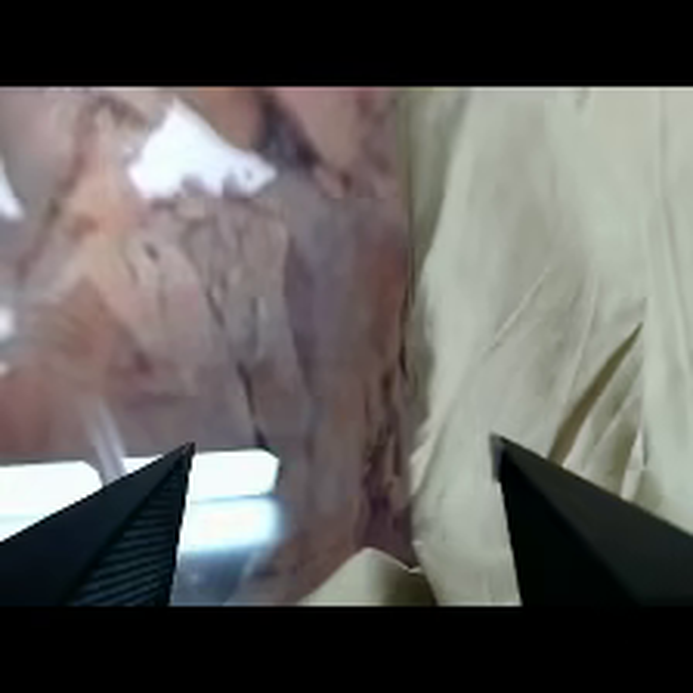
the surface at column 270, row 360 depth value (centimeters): 25.8
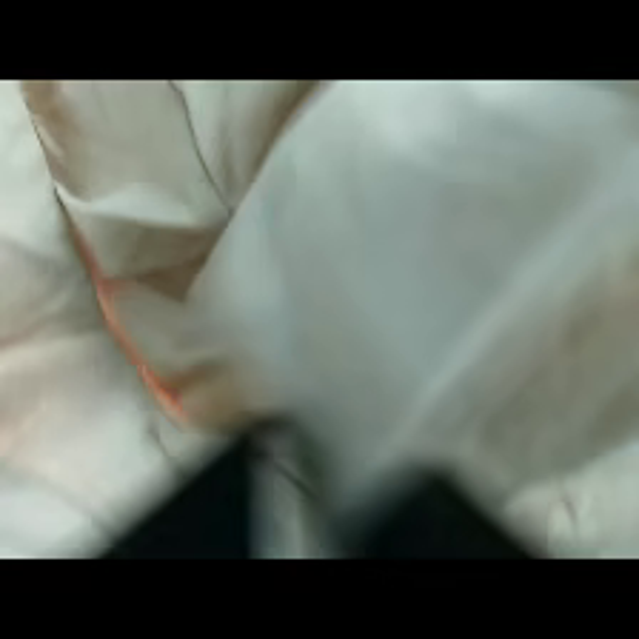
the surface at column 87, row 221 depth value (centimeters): 21.5
